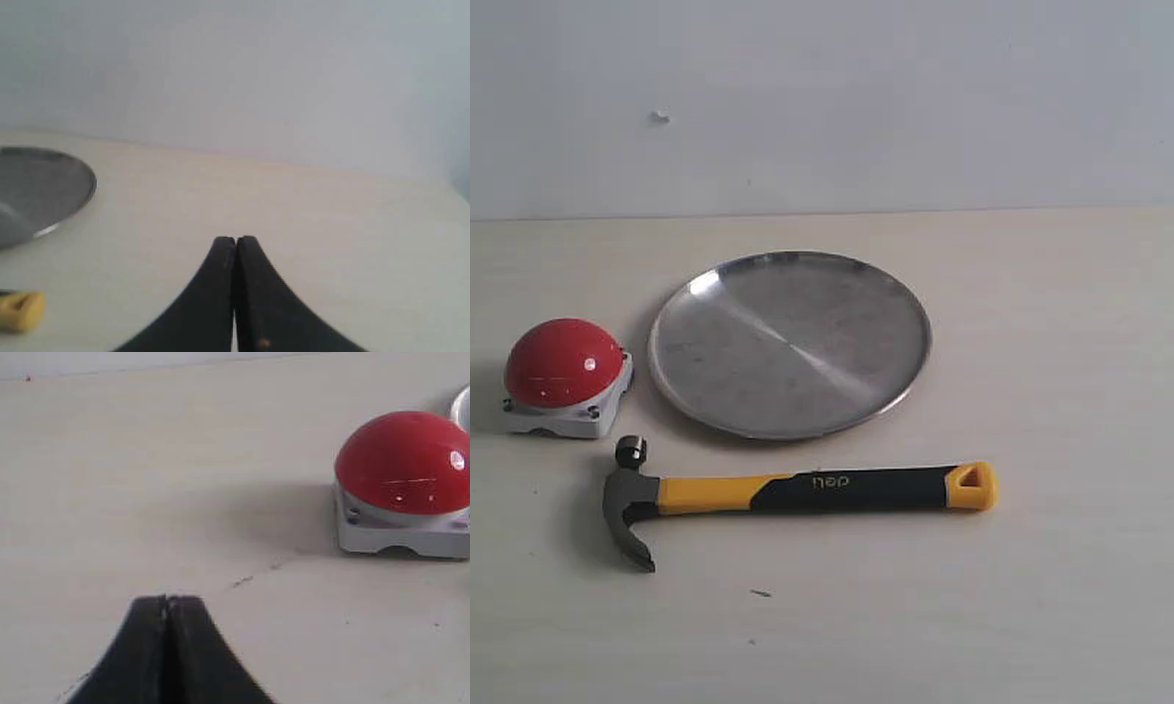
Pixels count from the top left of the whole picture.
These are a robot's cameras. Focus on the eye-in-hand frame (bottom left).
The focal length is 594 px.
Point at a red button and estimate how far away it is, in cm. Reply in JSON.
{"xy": [411, 462], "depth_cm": 36.0}
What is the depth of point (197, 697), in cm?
8.0
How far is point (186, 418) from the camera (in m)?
0.575
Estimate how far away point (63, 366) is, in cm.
68.8
